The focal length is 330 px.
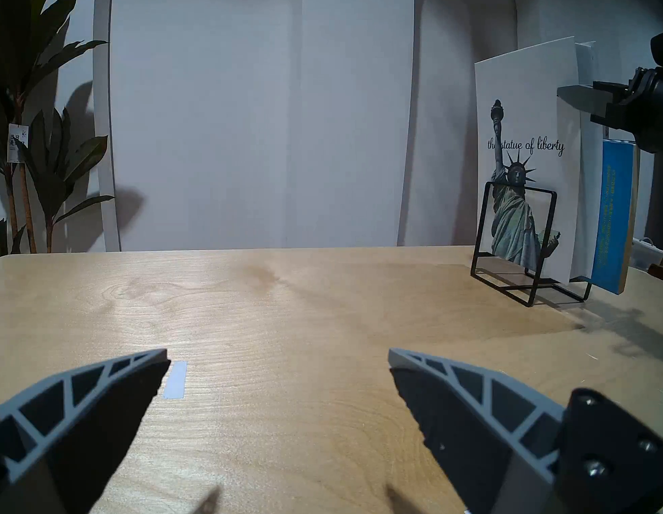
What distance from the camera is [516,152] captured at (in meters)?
0.42

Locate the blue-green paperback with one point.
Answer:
(613, 218)

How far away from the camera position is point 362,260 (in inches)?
21.54

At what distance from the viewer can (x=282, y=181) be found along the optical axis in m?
1.53

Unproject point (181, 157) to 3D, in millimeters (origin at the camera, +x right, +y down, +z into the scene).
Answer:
(-656, -444, 1365)

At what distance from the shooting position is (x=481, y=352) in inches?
11.72

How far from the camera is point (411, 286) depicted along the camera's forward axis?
44.7 cm

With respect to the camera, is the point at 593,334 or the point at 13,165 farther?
the point at 13,165

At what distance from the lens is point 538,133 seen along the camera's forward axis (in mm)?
382

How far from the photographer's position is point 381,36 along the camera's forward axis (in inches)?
52.32

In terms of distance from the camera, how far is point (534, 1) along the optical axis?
1537 mm

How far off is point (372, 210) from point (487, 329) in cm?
122.3

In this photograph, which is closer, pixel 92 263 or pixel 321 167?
pixel 92 263

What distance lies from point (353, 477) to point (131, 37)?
1.67 m

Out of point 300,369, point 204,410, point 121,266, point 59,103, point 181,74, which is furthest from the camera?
point 181,74

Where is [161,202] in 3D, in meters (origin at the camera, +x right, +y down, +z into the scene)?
(-0.760, -0.252, 1.388)

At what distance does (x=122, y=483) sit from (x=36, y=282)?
1.208ft

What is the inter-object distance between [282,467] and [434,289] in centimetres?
32.8
